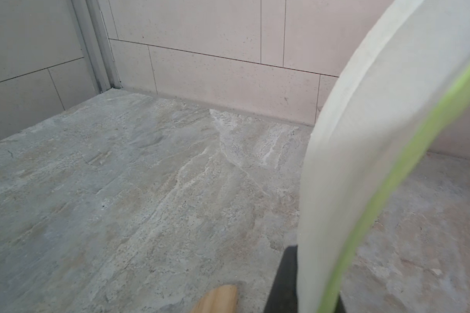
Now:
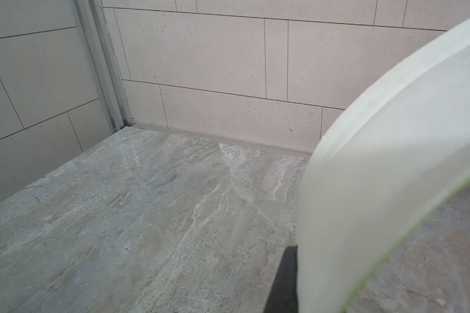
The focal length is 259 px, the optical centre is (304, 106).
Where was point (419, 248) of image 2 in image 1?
[415, 218]
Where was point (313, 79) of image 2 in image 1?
[311, 43]
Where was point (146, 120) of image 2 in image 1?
[134, 83]
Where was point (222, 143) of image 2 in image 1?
[212, 109]
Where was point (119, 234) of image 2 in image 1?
[96, 191]
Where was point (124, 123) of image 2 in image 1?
[111, 85]
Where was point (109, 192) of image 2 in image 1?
[89, 151]
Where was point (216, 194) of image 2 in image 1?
[203, 157]
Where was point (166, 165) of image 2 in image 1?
[152, 127]
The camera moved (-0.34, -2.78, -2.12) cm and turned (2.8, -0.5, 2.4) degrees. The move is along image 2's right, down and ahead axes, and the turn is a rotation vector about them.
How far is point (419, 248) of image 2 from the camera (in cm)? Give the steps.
In image 1: (415, 218)
Lens distortion: small, but non-square pixels can throw off triangulation
Estimated depth: about 27.5 cm
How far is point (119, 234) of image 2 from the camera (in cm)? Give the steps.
In image 1: (96, 191)
Lens distortion: small, but non-square pixels can throw off triangulation
Estimated depth: about 28.3 cm
